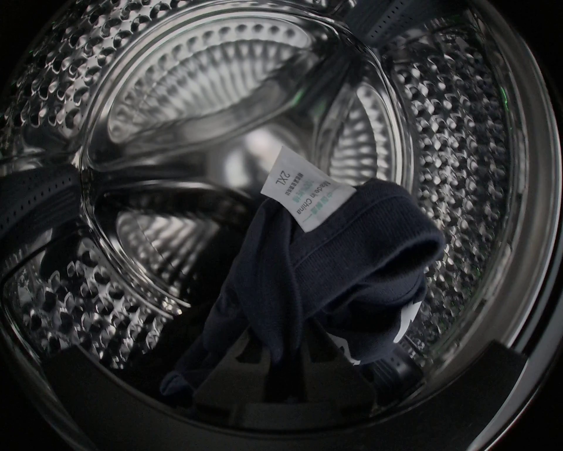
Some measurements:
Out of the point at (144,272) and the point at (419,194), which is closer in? The point at (144,272).
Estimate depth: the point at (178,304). ~194 mm.
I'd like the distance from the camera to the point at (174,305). ~191 mm.
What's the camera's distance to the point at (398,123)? ~192 mm.
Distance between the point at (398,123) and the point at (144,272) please ~469 mm.
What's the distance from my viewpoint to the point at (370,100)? ~174 mm.
